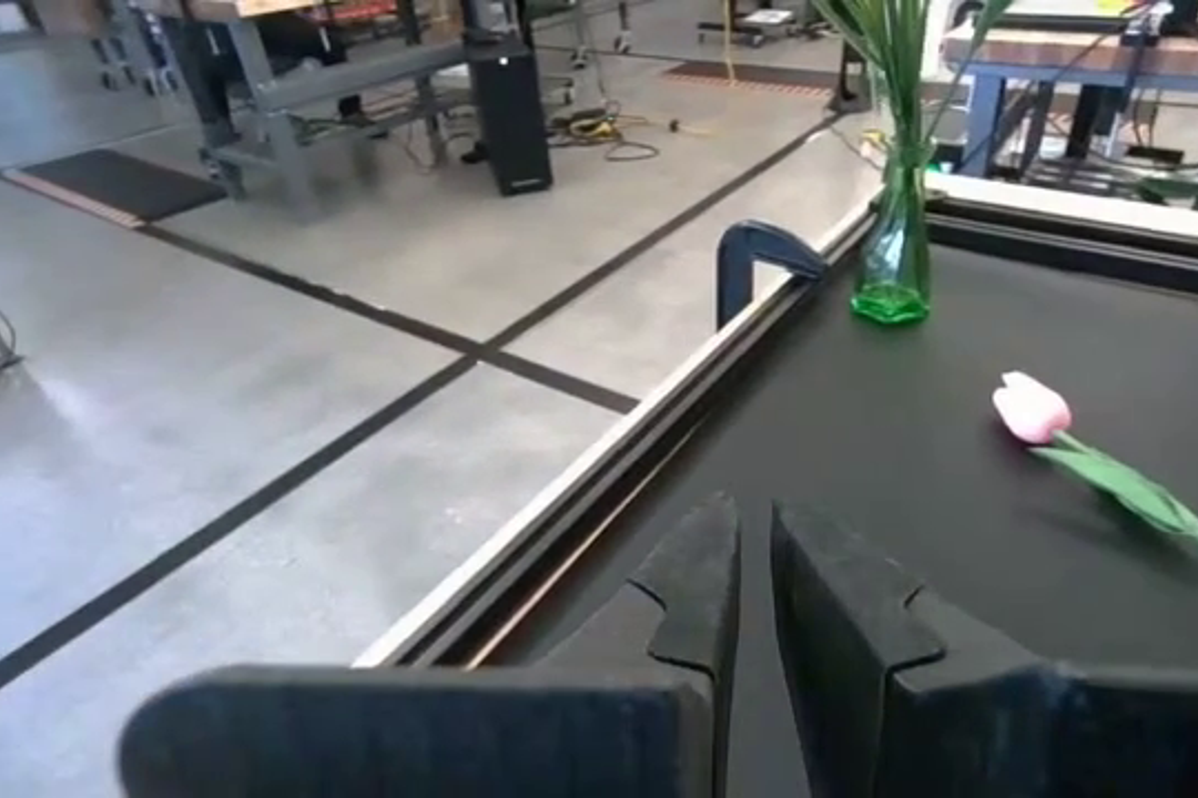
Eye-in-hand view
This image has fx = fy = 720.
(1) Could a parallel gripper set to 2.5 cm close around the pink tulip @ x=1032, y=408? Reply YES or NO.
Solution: NO
